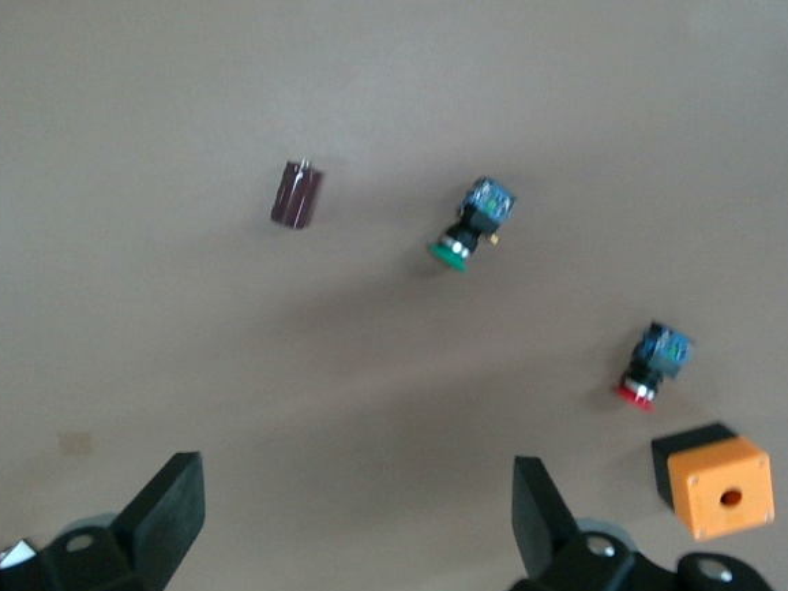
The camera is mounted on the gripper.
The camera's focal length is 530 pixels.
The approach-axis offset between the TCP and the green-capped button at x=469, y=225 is 0.29 meters.
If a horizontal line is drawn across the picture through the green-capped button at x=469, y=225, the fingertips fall below it.
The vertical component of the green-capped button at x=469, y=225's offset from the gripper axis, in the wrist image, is 0.07 meters up.
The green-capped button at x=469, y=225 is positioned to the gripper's right.
